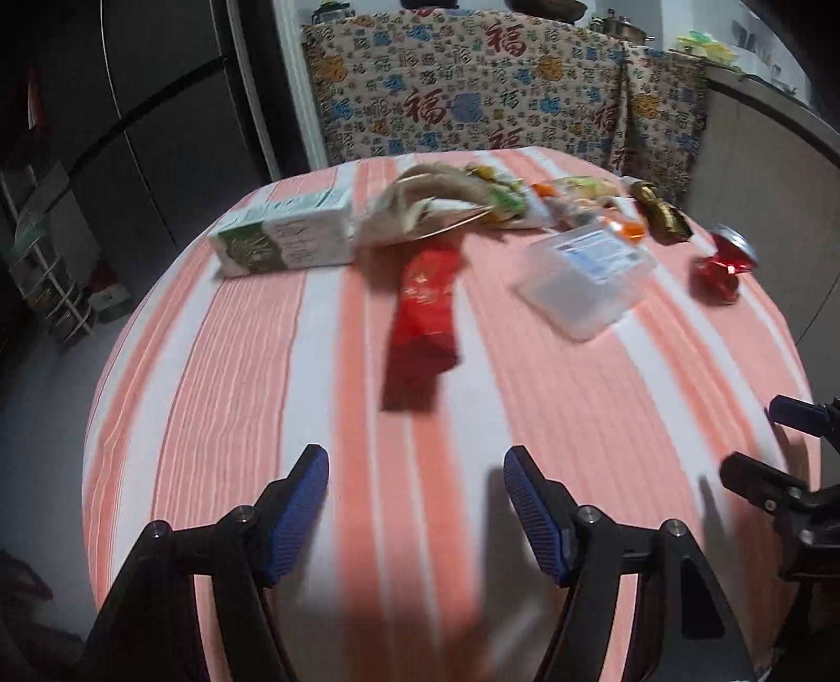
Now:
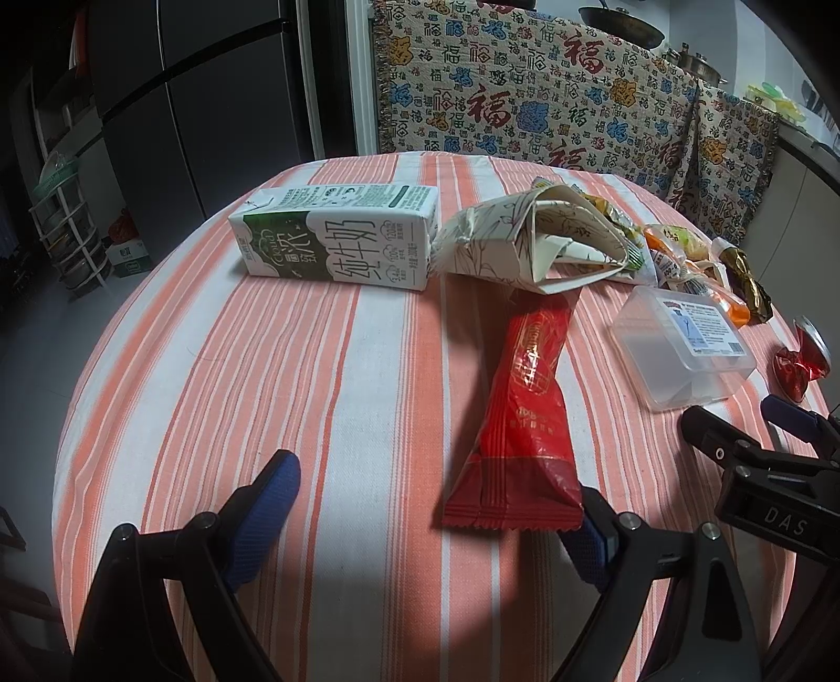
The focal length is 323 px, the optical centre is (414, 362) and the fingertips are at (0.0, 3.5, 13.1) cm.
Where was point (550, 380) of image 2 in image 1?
[440, 297]
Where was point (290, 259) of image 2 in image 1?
[256, 258]
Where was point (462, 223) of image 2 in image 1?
[367, 207]
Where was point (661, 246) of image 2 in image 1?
[553, 192]
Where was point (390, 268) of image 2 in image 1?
[325, 251]
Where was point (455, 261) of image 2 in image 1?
[363, 234]
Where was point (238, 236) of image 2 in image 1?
[216, 248]
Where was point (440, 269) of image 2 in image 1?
[357, 243]
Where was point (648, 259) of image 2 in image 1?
[537, 204]
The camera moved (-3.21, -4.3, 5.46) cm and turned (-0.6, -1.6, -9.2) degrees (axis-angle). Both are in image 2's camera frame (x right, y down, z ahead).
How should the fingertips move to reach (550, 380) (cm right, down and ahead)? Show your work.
In image 1: (440, 297)
Lens distortion: too large to triangulate
Estimated depth ~ 11.1 cm
Right of the camera ~ 5.0 cm
Down from the camera ~ 0.7 cm
Offset = (right, down, depth) - fingertips = (5.0, 0.7, 11.1) - (0.0, 3.5, 13.1) = (5.0, -2.8, -2.0) cm
Between the fingers? no
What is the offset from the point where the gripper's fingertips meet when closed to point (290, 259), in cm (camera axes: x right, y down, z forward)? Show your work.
In image 1: (256, 258)
Lens distortion: too large to triangulate
Estimated depth ~ 17.8 cm
Right of the camera ~ -7.5 cm
Down from the camera ~ -6.2 cm
Offset = (right, down, depth) - fingertips = (-7.5, -6.2, 17.8) - (0.0, 3.5, 13.1) = (-7.5, -9.7, 4.7) cm
Between the fingers? no
